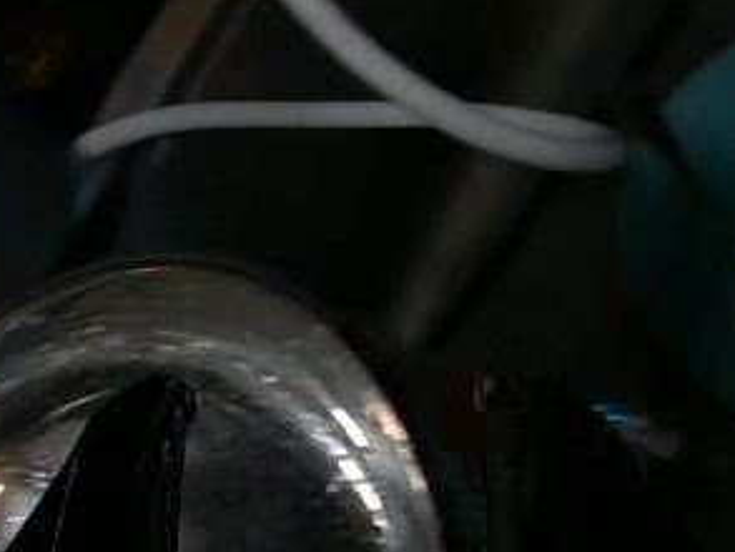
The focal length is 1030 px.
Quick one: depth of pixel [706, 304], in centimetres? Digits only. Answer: 45.7
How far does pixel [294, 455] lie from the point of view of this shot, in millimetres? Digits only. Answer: 121
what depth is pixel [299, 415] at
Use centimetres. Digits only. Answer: 12.0
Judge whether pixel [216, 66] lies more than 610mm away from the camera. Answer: No
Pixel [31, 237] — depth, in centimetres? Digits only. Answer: 34.7
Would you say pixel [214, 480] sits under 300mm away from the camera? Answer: Yes
